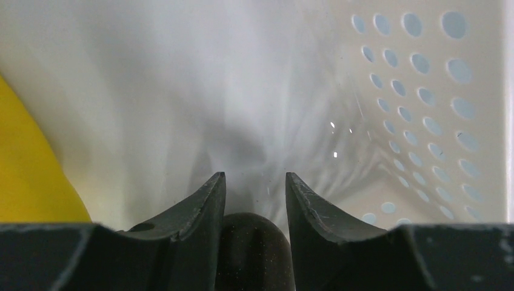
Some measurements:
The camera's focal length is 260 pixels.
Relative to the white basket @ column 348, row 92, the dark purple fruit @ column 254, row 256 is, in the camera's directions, 5.4 centimeters left, 8.5 centimeters down and 2.3 centimeters back.
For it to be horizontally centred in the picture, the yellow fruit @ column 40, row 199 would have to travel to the right.
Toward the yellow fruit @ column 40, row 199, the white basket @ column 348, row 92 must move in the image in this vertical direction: down.
